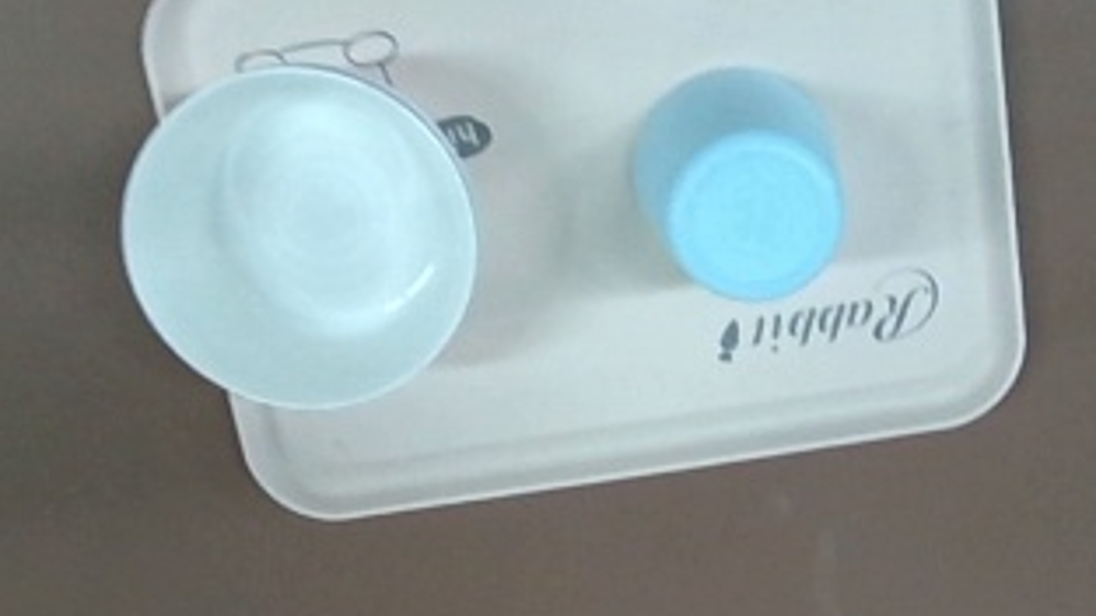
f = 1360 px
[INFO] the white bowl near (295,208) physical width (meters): 0.12
